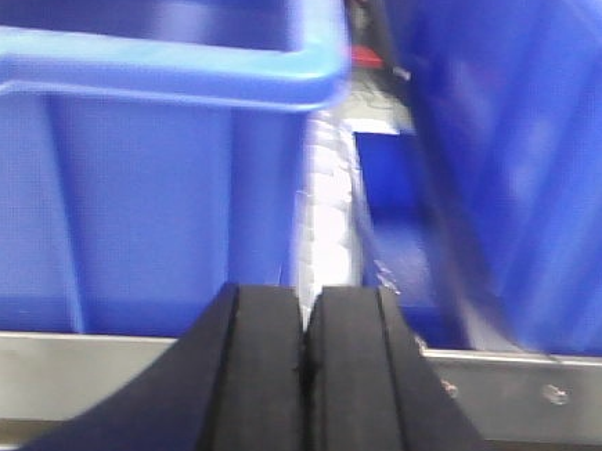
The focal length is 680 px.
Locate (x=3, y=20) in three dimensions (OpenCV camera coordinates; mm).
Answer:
(-266, -184, 601)

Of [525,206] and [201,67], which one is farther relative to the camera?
[525,206]

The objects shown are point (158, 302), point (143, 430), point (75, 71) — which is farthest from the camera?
point (158, 302)

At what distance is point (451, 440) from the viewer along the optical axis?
0.080 meters

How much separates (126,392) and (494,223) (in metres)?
0.326

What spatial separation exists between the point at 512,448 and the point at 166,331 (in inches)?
7.46

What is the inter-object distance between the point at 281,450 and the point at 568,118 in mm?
257

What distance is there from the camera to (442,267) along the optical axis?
1.298 ft

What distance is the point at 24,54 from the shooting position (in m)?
0.221

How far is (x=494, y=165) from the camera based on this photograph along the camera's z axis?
38.5cm

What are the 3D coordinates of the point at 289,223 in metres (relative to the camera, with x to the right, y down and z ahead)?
(-0.005, -0.001, 0.298)

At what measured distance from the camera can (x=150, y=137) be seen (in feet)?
0.841

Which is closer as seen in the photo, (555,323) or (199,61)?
(199,61)

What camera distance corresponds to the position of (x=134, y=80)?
9.13 inches

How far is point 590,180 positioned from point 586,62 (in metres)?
0.049

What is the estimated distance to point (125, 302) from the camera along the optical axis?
12.60 inches

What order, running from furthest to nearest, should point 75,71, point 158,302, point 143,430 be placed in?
point 158,302 → point 75,71 → point 143,430

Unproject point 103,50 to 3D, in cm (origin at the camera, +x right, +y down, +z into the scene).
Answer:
(-6.7, -5.9, 22.6)

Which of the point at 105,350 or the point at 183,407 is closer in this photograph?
the point at 183,407

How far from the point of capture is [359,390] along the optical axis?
90 mm

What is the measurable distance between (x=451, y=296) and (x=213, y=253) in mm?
145

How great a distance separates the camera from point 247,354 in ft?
0.325

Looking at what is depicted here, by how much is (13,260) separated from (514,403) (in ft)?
0.824
